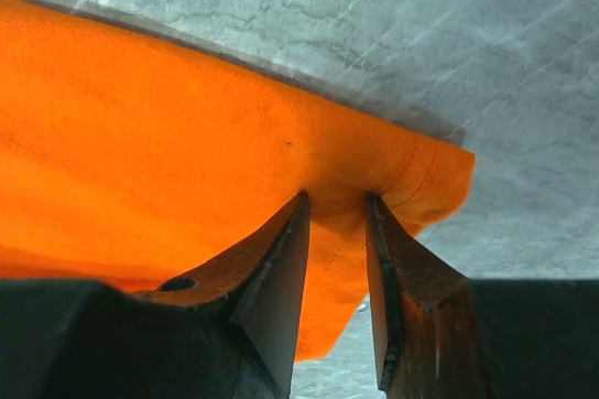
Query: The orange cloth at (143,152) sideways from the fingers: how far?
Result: Left: 58 mm.
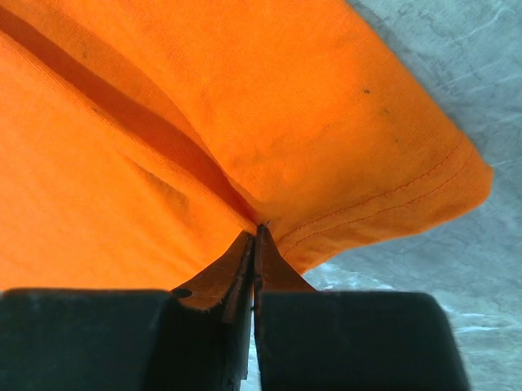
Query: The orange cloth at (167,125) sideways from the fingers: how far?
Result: Left: 37 mm.
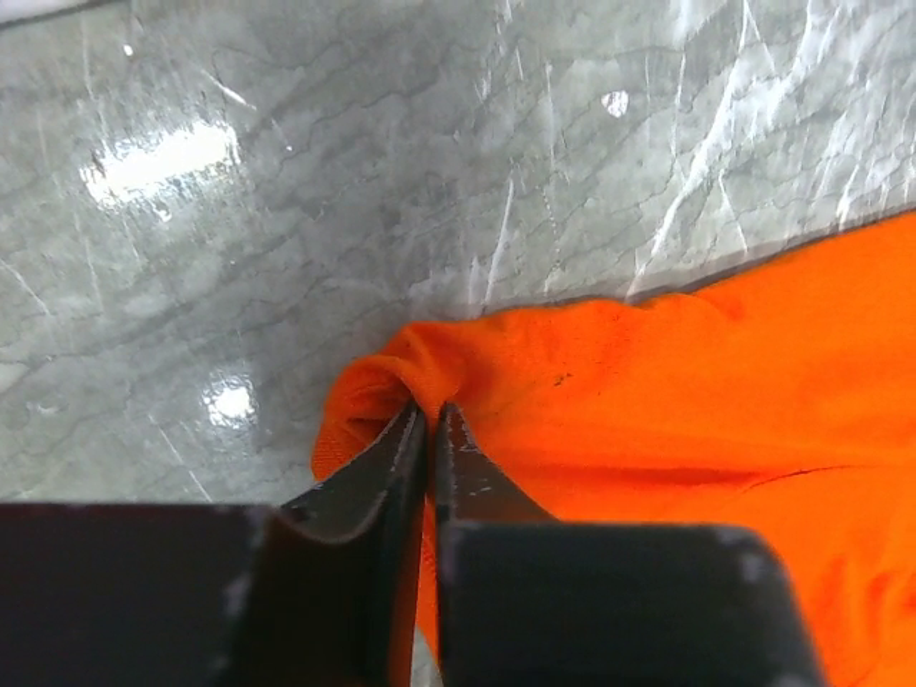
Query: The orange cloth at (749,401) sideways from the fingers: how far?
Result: Right: 102 mm.
